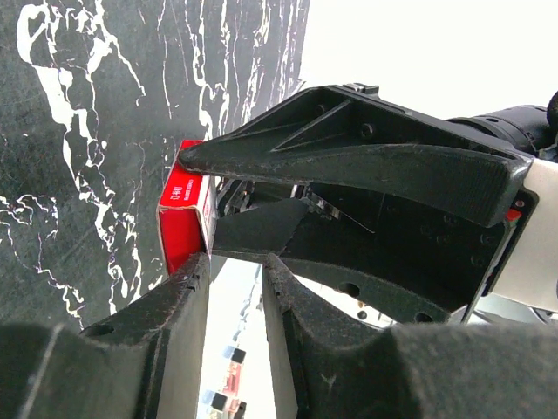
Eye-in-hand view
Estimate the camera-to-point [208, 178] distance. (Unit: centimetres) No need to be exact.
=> Roughly 16 centimeters.
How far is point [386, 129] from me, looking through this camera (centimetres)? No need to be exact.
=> Roughly 16 centimeters.
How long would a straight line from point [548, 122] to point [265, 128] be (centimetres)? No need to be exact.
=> Roughly 15 centimeters.
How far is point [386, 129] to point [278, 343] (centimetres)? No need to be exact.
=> Roughly 11 centimeters.
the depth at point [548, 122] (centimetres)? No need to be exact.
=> Roughly 21 centimeters.
